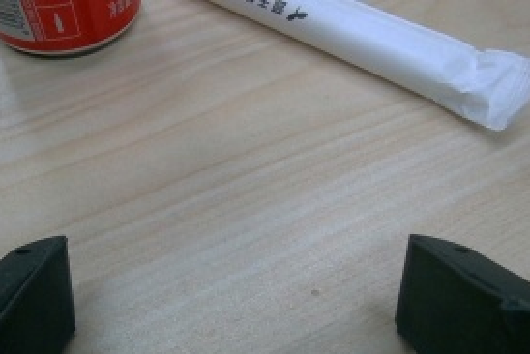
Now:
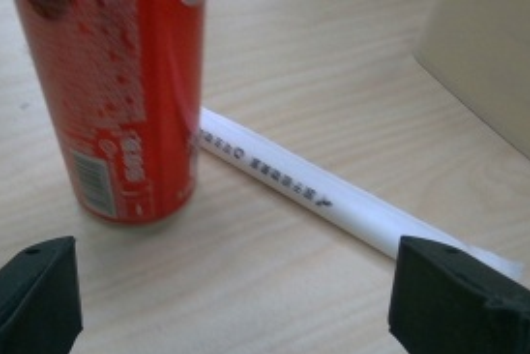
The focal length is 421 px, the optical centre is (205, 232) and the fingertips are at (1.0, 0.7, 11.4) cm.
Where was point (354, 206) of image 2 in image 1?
[336, 14]
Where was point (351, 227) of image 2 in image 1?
[332, 44]
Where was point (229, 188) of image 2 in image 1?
[181, 17]
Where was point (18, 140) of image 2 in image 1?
out of view
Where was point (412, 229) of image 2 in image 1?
[414, 40]
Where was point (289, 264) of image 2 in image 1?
[252, 89]
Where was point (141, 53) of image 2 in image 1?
out of view
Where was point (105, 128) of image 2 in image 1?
out of view
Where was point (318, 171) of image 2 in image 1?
out of view
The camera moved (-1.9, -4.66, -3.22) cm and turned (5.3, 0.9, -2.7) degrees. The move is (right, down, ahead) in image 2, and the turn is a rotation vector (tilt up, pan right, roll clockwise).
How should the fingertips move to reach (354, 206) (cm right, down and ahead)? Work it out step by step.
Same point in image 1: (336, 14)
Lens distortion: small
Without the rotation = (336, 14) rotated by (-5.3, -0.9, 2.7) degrees = (332, 68)
Parallax in y = 68 - 206 = -138 px
Pixels from centre = 68 - 232 = -164 px
Depth = (focal length * move down - pixels from centre * move ahead) / parallax = (421 * (-4.66) - (-164) * (-3.22)) / (-138) = (-1961.86 - 528.08) / (-138) = -2489.94 / (-138) = 18.0 cm
Right of the camera = (x - centre x) * depth / focal length = (354 - 205) * 18.0 / 421 = 6.4 cm
Down from the camera = (y - centre y) * depth / focal length = (206 - 232) * 18.0 / 421 = -1.1 cm
Offset = (right, down, depth) - fingertips = (6.4, -1.1, 18.0) - (1.0, 0.7, 11.4) = (5.4, -1.8, 6.6) cm
Between the fingers? no
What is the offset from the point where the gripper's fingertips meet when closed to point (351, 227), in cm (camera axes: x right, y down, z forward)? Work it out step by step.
Same point in image 1: (332, 44)
Lens distortion: small
Without the rotation = (332, 44) rotated by (-5.3, -0.9, 2.7) degrees = (328, 95)
Parallax in y = 95 - 227 = -132 px
Pixels from centre = 95 - 232 = -137 px
Depth = (focal length * move down - pixels from centre * move ahead) / parallax = (421 * (-4.66) - (-137) * (-3.22)) / (-132) = (-1961.86 - 441.14) / (-132) = -2403 / (-132) = 18.2 cm
Right of the camera = (x - centre x) * depth / focal length = (351 - 205) * 18.2 / 421 = 6.3 cm
Down from the camera = (y - centre y) * depth / focal length = (227 - 232) * 18.2 / 421 = -0.2 cm
Offset = (right, down, depth) - fingertips = (6.3, -0.2, 18.2) - (1.0, 0.7, 11.4) = (5.3, -0.9, 6.8) cm
Between the fingers? no
